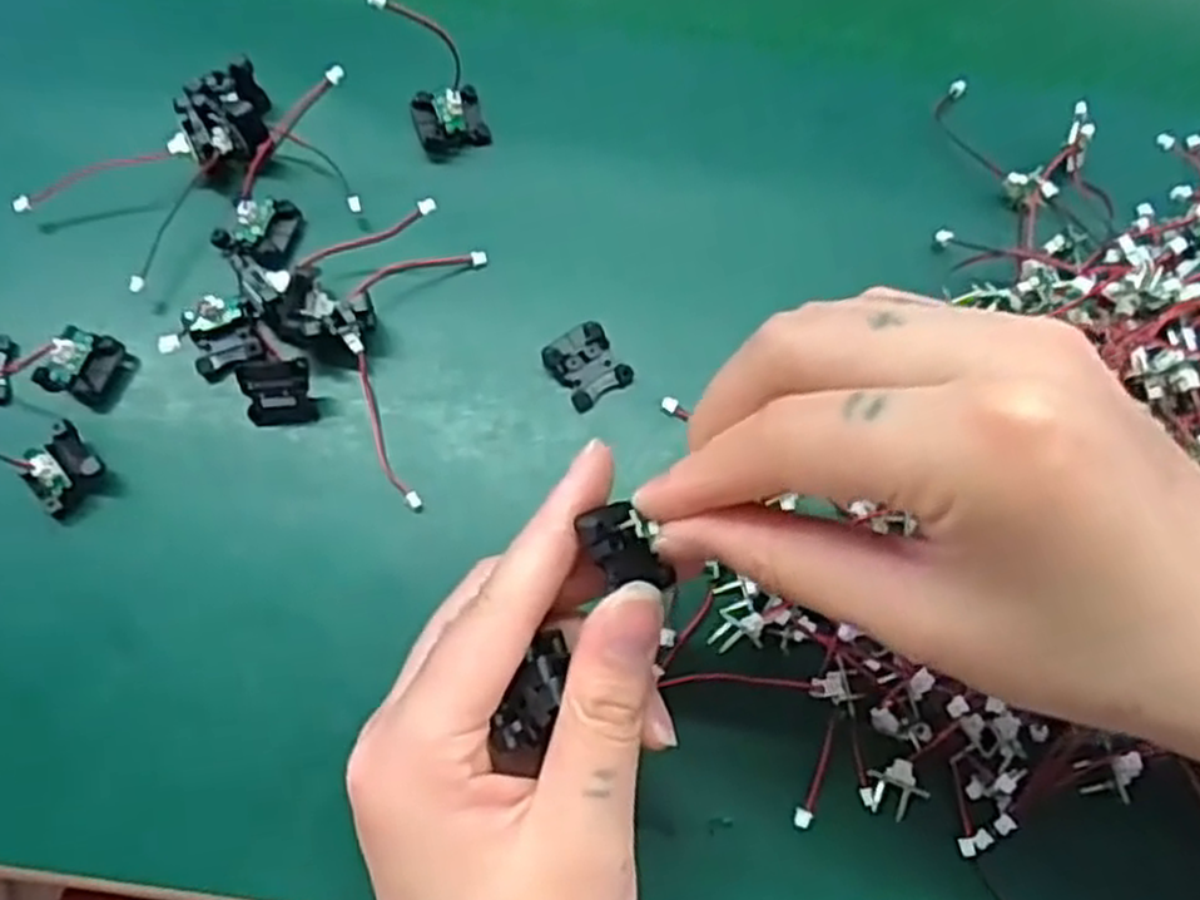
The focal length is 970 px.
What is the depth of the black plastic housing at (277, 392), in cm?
29.4
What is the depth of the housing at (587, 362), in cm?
30.7
